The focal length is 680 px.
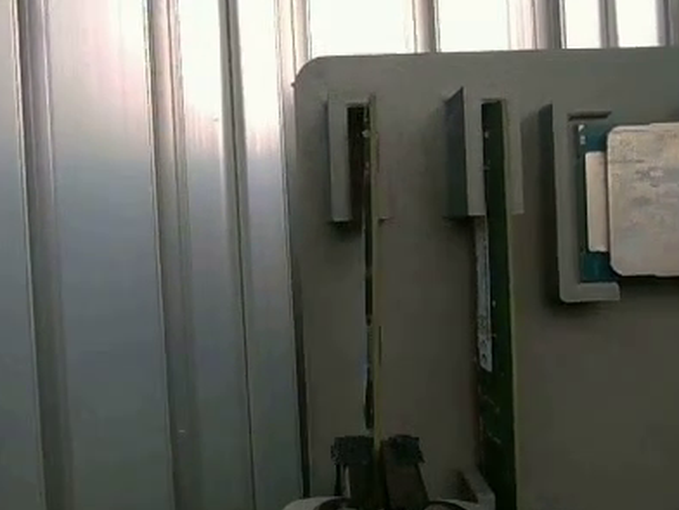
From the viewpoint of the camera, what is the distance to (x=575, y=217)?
0.643ft

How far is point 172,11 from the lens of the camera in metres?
0.209

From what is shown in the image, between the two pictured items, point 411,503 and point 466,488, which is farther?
point 466,488

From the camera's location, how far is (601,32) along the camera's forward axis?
212 mm

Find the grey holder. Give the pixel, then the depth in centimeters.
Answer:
(608, 391), 20.9 centimeters

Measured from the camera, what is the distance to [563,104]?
197 millimetres

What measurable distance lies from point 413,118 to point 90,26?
0.339 ft

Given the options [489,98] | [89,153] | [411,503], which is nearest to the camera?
[411,503]

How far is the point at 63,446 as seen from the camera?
0.210m

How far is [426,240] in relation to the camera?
205mm

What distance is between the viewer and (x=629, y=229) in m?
0.194

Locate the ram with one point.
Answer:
(369,287)

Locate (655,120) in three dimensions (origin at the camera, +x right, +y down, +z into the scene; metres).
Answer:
(0.096, -0.041, 0.206)

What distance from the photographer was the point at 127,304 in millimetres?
210

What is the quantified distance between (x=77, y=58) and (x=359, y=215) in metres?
0.100

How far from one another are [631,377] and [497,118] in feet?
0.300

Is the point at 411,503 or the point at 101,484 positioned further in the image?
the point at 101,484

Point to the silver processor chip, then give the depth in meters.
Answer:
(672, 198), 0.193 meters

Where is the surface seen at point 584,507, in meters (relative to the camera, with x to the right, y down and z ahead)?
(0.075, 0.077, 0.211)

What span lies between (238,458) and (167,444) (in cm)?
2.2
